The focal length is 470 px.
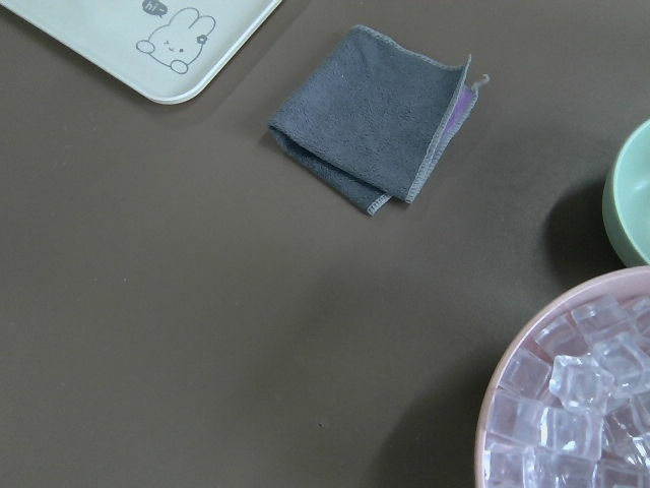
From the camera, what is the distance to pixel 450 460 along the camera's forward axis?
0.975 ft

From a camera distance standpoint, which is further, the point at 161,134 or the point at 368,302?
the point at 161,134

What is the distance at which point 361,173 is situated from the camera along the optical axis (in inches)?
13.99

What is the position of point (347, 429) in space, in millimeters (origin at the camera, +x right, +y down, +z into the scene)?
(14, 123, 308)

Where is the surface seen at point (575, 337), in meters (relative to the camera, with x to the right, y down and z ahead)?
(0.131, 0.050, 0.248)

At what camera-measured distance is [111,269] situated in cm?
35.7

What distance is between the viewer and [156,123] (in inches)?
15.58

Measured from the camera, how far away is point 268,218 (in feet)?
1.181

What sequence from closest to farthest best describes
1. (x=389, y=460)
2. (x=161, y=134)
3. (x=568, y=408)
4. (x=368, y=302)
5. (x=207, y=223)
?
(x=568, y=408) → (x=389, y=460) → (x=368, y=302) → (x=207, y=223) → (x=161, y=134)

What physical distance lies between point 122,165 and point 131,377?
0.171 meters

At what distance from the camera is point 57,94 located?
0.415 metres

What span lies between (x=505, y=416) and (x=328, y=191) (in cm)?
20.4

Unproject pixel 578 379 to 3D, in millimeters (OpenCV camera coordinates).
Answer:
(128, 70, 238)

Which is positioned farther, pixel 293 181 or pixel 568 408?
pixel 293 181

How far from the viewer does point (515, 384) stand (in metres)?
0.230

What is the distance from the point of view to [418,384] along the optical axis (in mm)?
313

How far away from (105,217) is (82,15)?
8.35 inches

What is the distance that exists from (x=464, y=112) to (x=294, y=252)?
17.1 centimetres

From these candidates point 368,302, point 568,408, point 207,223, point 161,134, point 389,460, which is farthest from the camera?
point 161,134

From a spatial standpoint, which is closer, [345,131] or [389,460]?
[389,460]

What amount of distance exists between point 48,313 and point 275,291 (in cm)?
17.2

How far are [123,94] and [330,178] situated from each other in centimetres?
20.2

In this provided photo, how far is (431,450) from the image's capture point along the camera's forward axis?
11.80 inches
